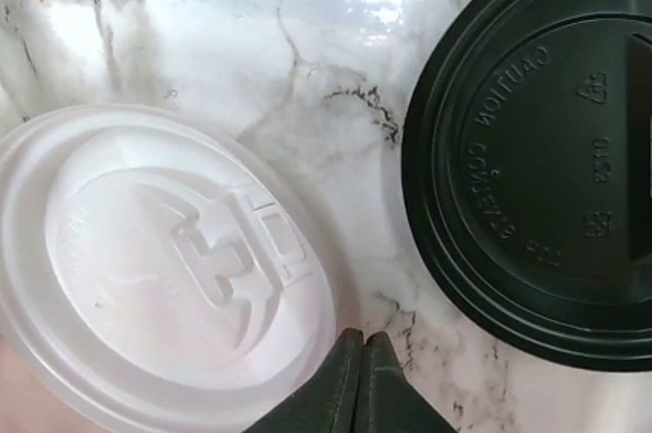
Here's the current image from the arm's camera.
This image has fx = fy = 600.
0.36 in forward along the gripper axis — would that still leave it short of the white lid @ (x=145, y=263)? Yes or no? Yes
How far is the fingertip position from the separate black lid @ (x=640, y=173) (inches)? Around 3.0 in to the separate black lid @ (x=640, y=173).
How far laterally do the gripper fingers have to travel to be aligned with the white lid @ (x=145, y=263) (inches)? Looks like 2.3 in to the left.
